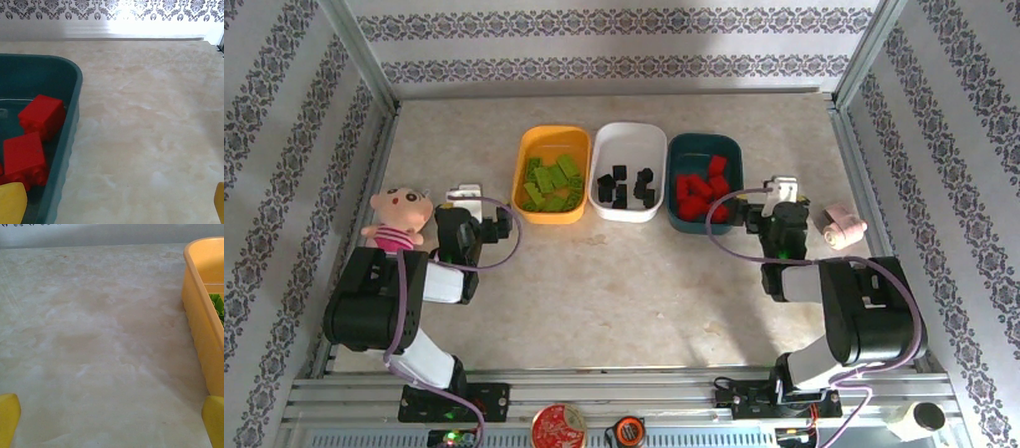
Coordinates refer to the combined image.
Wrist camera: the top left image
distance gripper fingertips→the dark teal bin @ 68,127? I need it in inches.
roughly 3.0 in
